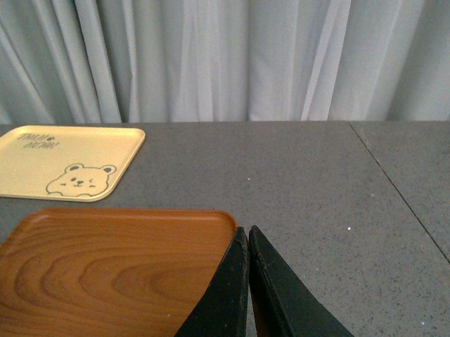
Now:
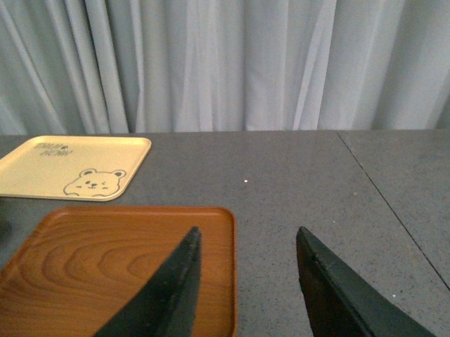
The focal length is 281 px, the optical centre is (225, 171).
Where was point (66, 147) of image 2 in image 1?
[52, 139]
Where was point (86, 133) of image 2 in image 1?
[75, 123]
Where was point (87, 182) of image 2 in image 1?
[73, 180]
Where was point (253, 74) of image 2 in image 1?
[258, 57]
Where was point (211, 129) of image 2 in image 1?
[211, 119]
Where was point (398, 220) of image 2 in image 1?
[422, 228]
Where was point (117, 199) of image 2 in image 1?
[104, 199]
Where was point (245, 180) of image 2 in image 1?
[248, 178]
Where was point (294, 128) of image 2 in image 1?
[302, 118]
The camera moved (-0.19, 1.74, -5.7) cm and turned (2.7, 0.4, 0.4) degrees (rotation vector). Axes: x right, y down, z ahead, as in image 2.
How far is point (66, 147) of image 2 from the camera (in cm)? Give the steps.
Match in image 1: (52, 139)
Lens distortion: small
Corrected for the turn = (52, 139) rotated by (-2.7, -0.4, -0.4) degrees = (50, 153)
Parallax in x = 50 − 66 = -16 px
Pixels from centre = 50 − 225 = -175 px
Depth = (focal length × move right − pixels from centre × move ahead) / parallax = (281 × (-0.19) − (-175) × (-5.7)) / (-16) = (-53.39 − 997.5) / (-16) = -1050.89 / (-16) = 65.7 cm
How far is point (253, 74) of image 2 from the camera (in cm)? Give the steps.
Match in image 1: (258, 57)
Lens distortion: small
Corrected for the turn = (258, 57) rotated by (-2.7, -0.4, -0.4) degrees = (255, 72)
Parallax in x = 255 − 253 = 2 px, too small to triangulate
Estimated depth ≈ 62.3 cm
